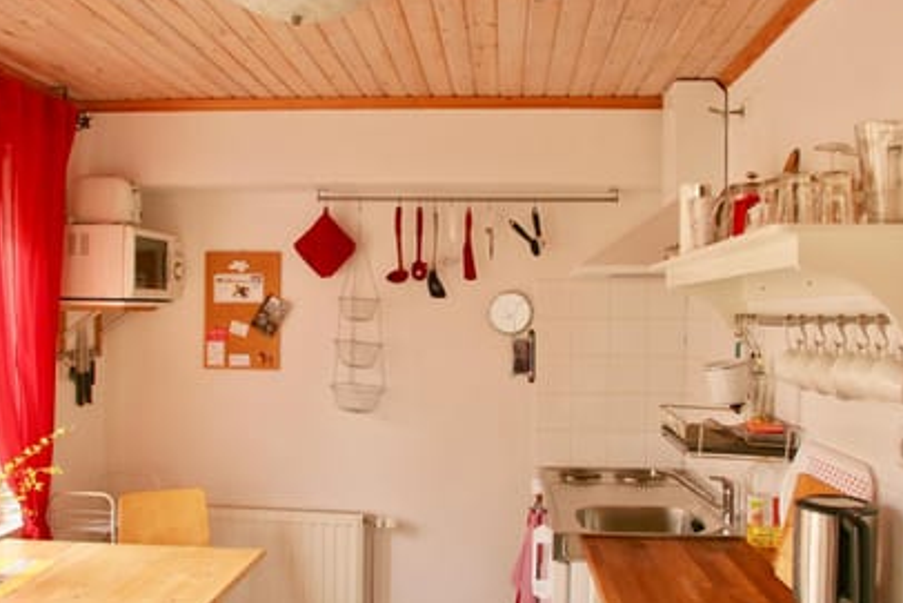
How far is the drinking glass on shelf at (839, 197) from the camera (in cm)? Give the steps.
Edges: (835, 171), (838, 224)
Actual size ≈ 10.6 cm
Apparent size = sqrt((838 - 835)^2 + (224 - 171)^2) = 53 px
Focal length ≈ 760 px
Distance = focal length * actual size / apparent size = 760 * 10.6 / 53 = 152.0 cm
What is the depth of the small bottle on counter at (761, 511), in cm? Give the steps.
Edges: (764, 463), (760, 548)
Actual size ≈ 24.0 cm
Apparent size = sqrt((764 - 760)^2 + (548 - 463)^2) = 85 px
Distance = focal length * actual size / apparent size = 760 * 24.0 / 85 = 214.6 cm
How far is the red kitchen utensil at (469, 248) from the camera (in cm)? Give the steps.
Edges: (465, 209), (471, 281)
Actual size ≈ 30.6 cm
Apparent size = sqrt((471 - 465)^2 + (281 - 209)^2) = 72 px
Distance = focal length * actual size / apparent size = 760 * 30.6 / 72 = 323.0 cm
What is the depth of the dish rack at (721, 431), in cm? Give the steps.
Edges: (660, 428), (797, 435)
Actual size ≈ 38.1 cm
Apparent size = sqrt((797 - 660)^2 + (435 - 428)^2) = 137 px
Distance = focal length * actual size / apparent size = 760 * 38.1 / 137 = 211.4 cm
